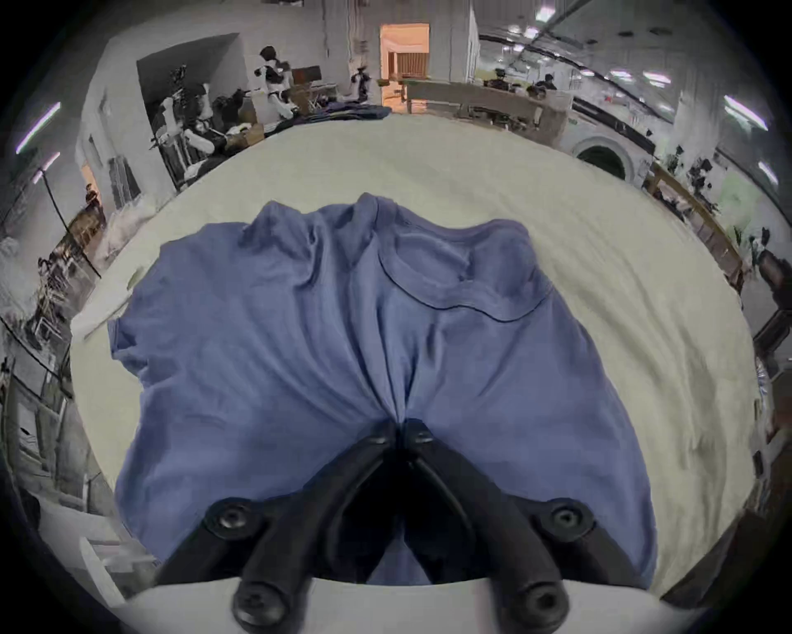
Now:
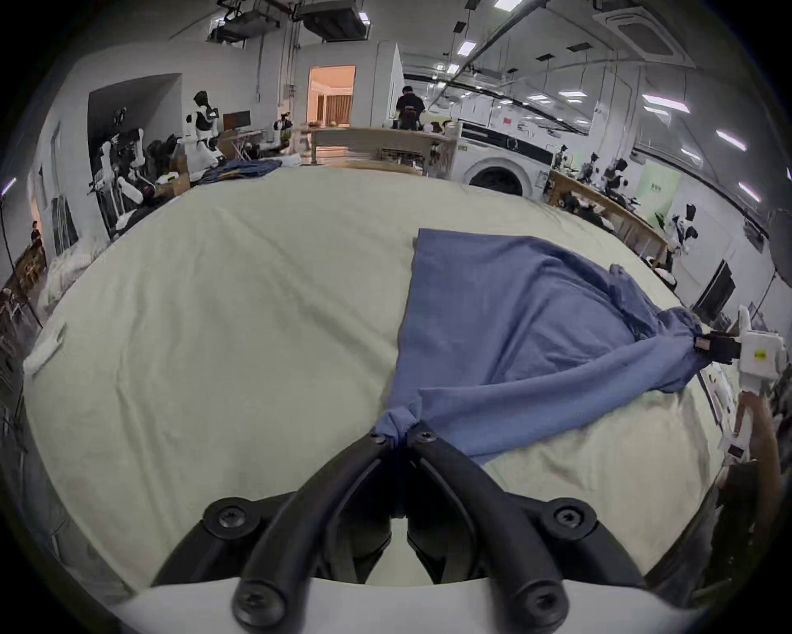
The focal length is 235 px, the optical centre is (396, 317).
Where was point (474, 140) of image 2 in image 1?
[583, 115]
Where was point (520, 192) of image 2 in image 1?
[623, 177]
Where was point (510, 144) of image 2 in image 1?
[618, 126]
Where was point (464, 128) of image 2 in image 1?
[574, 101]
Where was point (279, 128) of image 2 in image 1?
[358, 81]
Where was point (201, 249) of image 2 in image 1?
[370, 181]
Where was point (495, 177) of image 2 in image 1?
[601, 157]
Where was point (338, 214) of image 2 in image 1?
[516, 173]
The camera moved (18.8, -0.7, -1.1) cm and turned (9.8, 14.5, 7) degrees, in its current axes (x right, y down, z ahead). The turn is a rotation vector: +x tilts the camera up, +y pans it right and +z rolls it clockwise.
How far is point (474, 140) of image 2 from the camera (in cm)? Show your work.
Same point in image 1: (583, 115)
Lens distortion: too large to triangulate
Estimated depth ≈ 97.1 cm
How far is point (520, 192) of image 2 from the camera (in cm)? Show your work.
Same point in image 1: (623, 177)
Lens distortion: too large to triangulate
Estimated depth ≈ 116.7 cm
